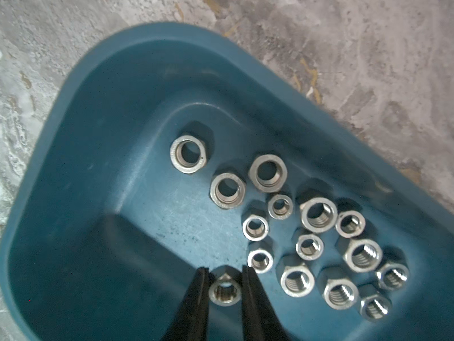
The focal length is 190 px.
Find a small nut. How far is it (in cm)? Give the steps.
Position in the image: (374, 306)
Endpoints: (360, 314), (379, 292)
Size in the image = sqrt((379 - 360)^2 + (314 - 292)^2) = 29 px
Real size: about 2.1 cm
Depth = focal length * real size / size in the image = 190 * 2.1 / 29 = 13.8 cm
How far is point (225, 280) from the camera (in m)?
0.084
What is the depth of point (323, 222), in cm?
13.1
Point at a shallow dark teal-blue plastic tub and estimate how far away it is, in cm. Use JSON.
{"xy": [115, 224], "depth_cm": 14.2}
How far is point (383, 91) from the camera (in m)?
0.121
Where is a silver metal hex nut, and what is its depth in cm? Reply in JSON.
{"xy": [225, 289], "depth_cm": 8.5}
